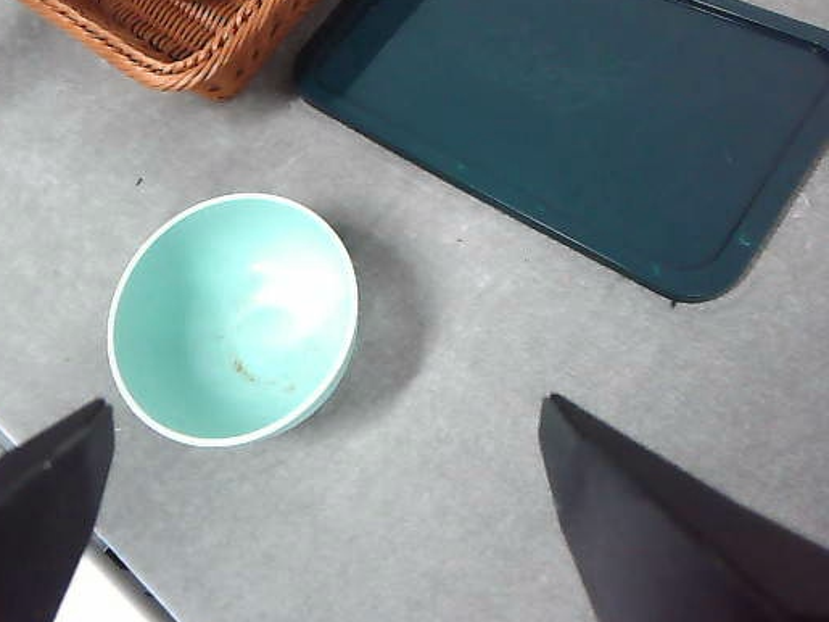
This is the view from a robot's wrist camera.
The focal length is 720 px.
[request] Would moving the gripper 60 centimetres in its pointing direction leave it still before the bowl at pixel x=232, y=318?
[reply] No.
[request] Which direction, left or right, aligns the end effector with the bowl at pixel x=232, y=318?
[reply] Left.
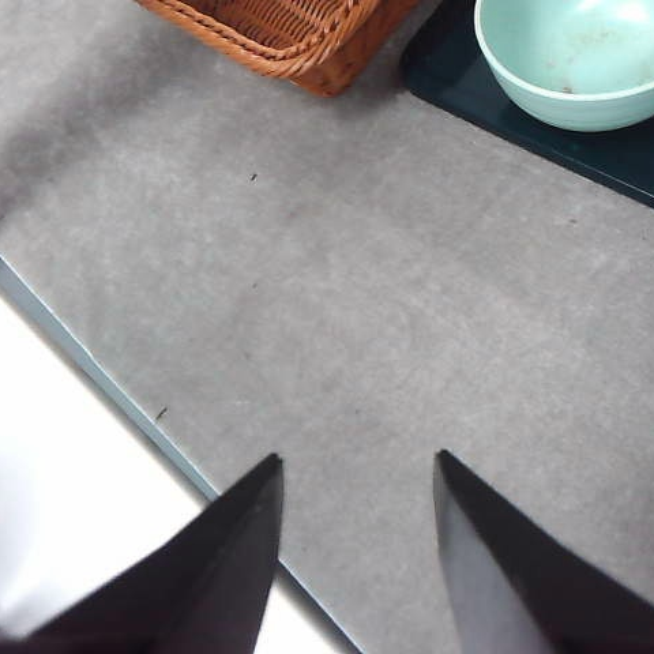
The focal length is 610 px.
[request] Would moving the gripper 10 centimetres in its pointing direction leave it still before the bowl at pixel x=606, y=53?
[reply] Yes.
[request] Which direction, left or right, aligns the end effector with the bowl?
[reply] Right.
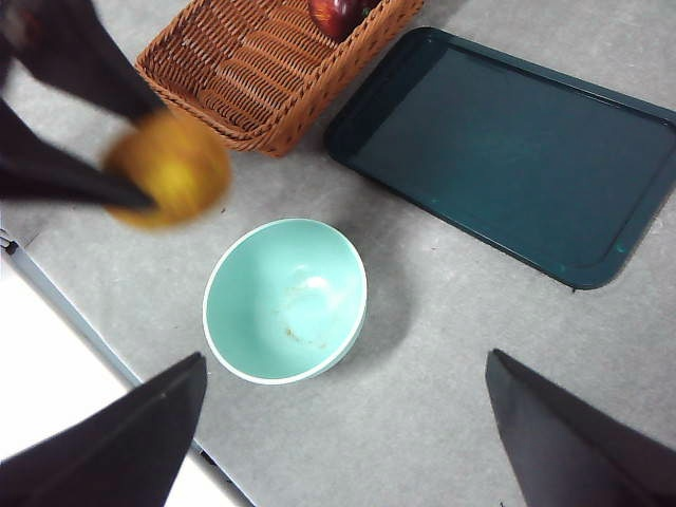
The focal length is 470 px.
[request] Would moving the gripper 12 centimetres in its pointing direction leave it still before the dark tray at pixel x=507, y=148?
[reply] Yes.
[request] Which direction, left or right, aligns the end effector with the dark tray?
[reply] Right.
